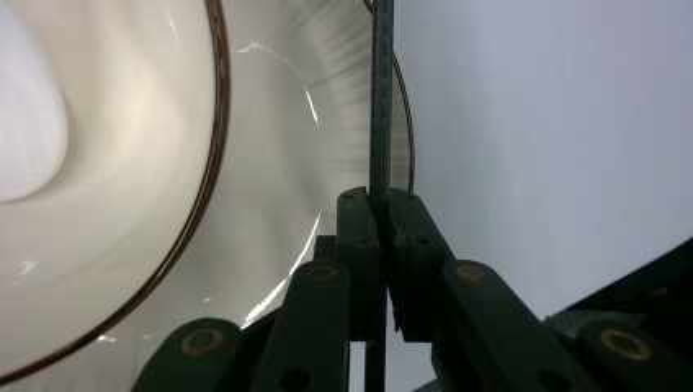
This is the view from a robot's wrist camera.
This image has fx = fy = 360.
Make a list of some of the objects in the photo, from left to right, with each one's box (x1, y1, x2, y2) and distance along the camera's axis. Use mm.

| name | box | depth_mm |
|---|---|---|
| white plastic spoon | [0, 0, 67, 203] | 89 |
| white plate | [10, 0, 412, 390] | 127 |

